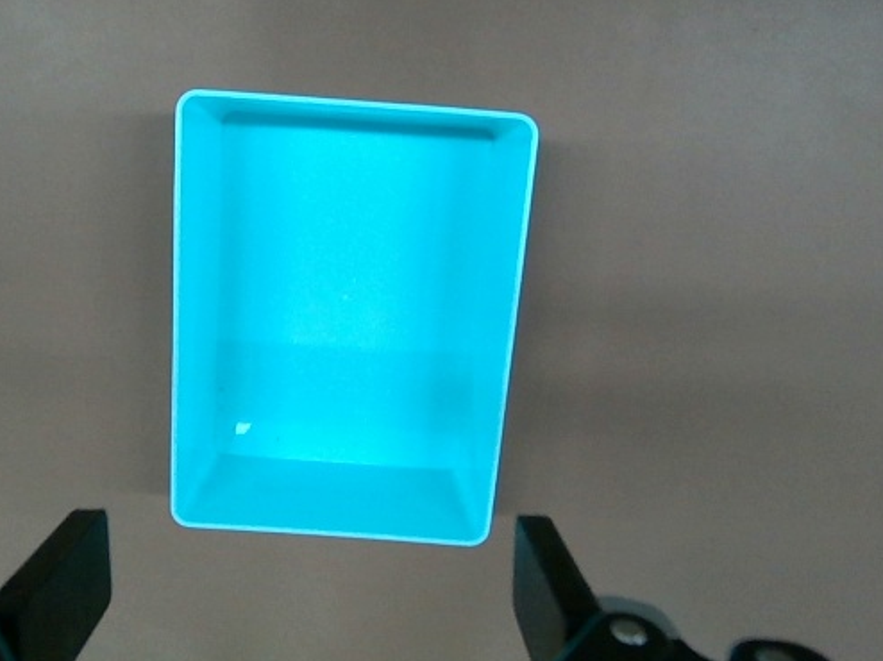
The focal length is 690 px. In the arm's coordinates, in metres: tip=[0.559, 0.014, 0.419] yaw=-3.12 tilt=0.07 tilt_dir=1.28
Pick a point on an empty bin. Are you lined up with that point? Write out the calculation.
Empty bin: at (356, 108)
Going straight down, the gripper lands at: (356, 257)
Gap right in the picture ≈ 0.003 m
Gap up in the picture ≈ 0.117 m
Picture right, in the arm's axes = (cos(yaw), sin(yaw)) = (cos(-3.12), sin(-3.12)) = (-1.000, -0.022)
Picture up, in the arm's axes = (-sin(yaw), cos(yaw)) = (0.022, -1.000)
Move = gap right × picture right + gap up × picture up = 0.003 × (-1.000, -0.022) + 0.117 × (0.022, -1.000) = (0.000, -0.117) m
Target = tip + move = (0.559, 0.014) + (0.000, -0.117) = (0.559, -0.103) m
Length of the move = √(0.000² + (-0.117)²) = 0.117 m
Lined up (within 0.02 m)? 0.117 ≥ 0.02, so no
